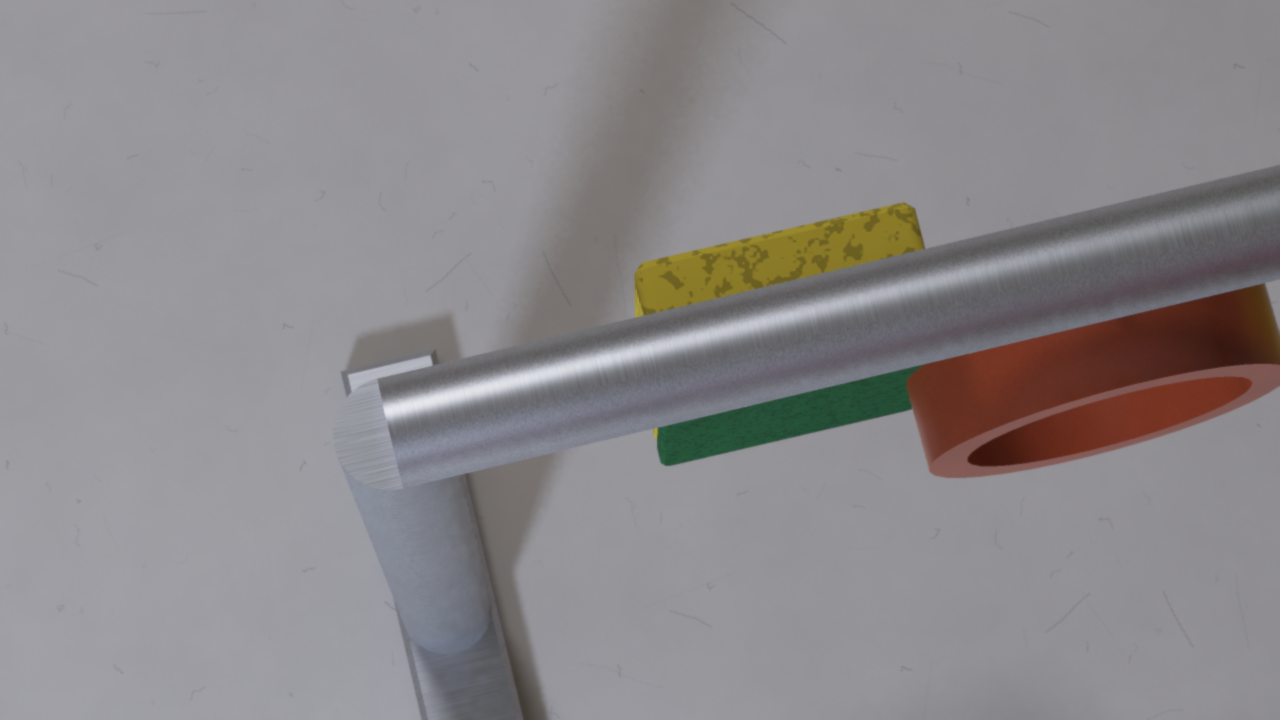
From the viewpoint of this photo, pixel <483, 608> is 1.25 meters away.
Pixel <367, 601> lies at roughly 1.30 meters from the camera.
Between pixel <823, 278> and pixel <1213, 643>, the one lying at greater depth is pixel <1213, 643>.
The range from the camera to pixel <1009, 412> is 1.05 meters.
